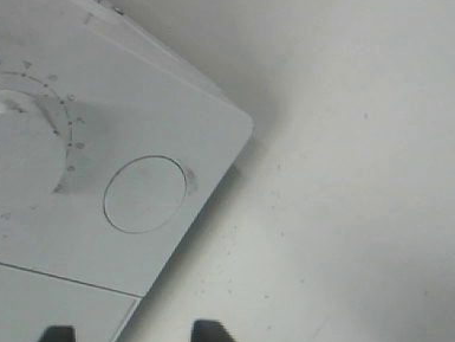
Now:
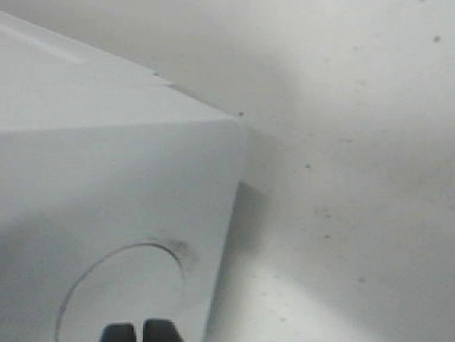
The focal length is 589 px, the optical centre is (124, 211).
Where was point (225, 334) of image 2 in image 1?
[187, 257]
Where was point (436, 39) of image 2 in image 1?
[365, 116]
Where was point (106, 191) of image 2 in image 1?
[170, 119]
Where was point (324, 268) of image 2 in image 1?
[263, 225]
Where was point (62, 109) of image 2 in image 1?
[165, 69]
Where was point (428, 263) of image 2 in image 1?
[317, 229]
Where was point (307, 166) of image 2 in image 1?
[278, 166]
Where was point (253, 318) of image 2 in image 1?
[209, 250]
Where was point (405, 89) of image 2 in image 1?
[343, 137]
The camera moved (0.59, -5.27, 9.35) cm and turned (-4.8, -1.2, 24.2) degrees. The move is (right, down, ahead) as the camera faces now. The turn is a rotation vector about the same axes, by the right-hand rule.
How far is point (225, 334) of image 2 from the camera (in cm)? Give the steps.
In image 1: (187, 257)
Lens distortion: small
With the camera's turn undone = (187, 257) rotated by (4.8, 1.2, -24.2) degrees = (202, 177)
Shift in y = 177 - 334 = -157 px
Pixels from centre = 177 - 211 = -34 px
Depth = (focal length * move down - pixels from centre * move ahead) / shift = (589 * (-5.27) - (-34) * 9.35) / (-157) = (-3104.03 - (-317.9)) / (-157) = -2786.13 / (-157) = 17.7 cm
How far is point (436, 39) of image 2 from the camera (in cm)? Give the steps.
In image 1: (365, 116)
Lens distortion: small
With the camera's turn undone = (365, 116) rotated by (4.8, 1.2, -24.2) degrees = (312, -32)
Shift in x = 312 - 436 = -124 px
Pixels from centre = 312 - 124 = 188 px
Depth = (focal length * move right - pixels from centre * move ahead) / shift = (589 * 0.59 - 188 * 9.35) / (-124) = (347.51 - 1757.8) / (-124) = -1410.29 / (-124) = 11.4 cm
